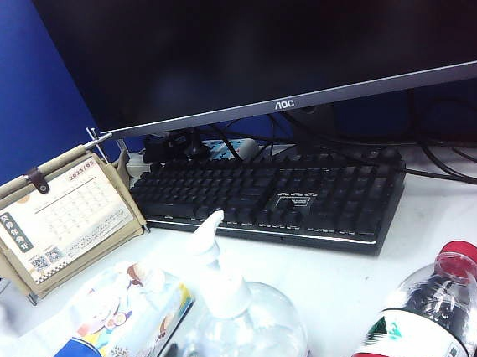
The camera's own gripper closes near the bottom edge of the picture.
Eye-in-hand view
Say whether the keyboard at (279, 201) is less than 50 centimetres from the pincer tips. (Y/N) Y.
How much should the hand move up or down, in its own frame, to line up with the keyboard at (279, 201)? Down by 17.0 centimetres.
